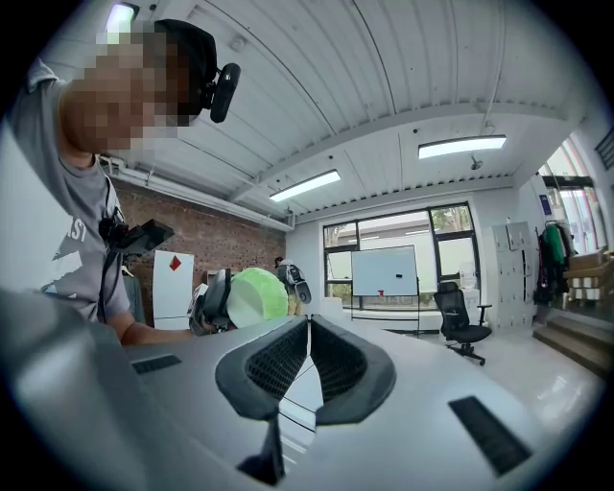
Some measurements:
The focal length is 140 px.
How far does the spot at pixel (403, 325) sit from the cabbage at pixel (256, 295)?
1. 1.5 metres 2. 3.1 metres
Answer: 2.
Camera-to-spot at pixel (351, 242) range?
1. 3.5 metres 2. 5.8 metres
Answer: 1.
Tell me if the spot at pixel (377, 193) is beyond 1.2 metres from the camera.
1. No 2. Yes
Answer: 2.
From the camera, how far is the spot at pixel (334, 284)?
1. 1.1 metres 2. 2.0 metres 3. 0.6 metres 4. 3.7 metres
Answer: 4.
How far off is the spot at pixel (403, 325) from whoever took this picture?
1. 2.2 metres 2. 4.4 metres
Answer: 1.
depth of the spot at pixel (257, 214) relative to the cabbage at pixel (256, 295), how much more
1. 13.5 metres 2. 2.8 metres 3. 8.0 metres 4. 4.8 metres
Answer: 2.
